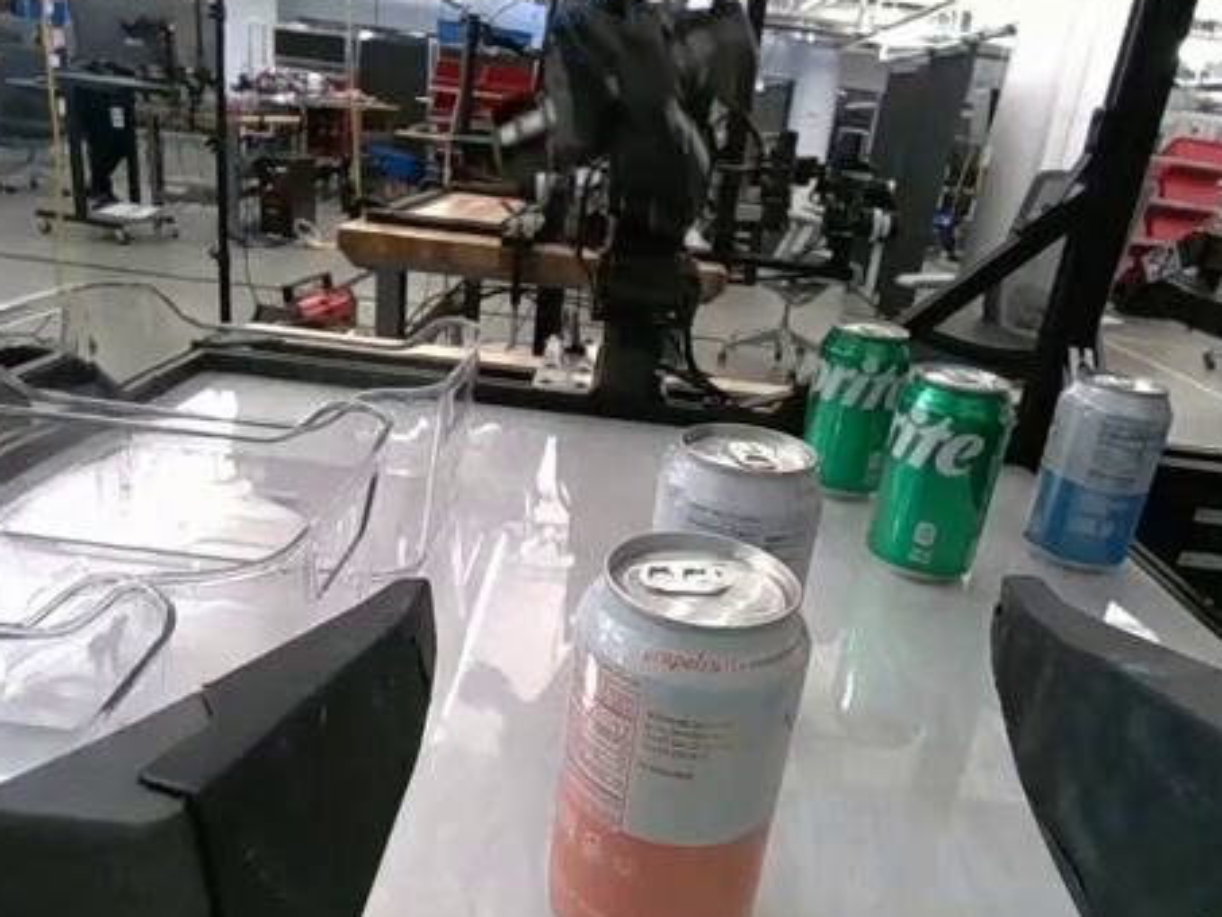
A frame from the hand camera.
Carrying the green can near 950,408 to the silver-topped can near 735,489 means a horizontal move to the left in the frame.
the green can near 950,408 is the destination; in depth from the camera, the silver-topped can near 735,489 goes farther
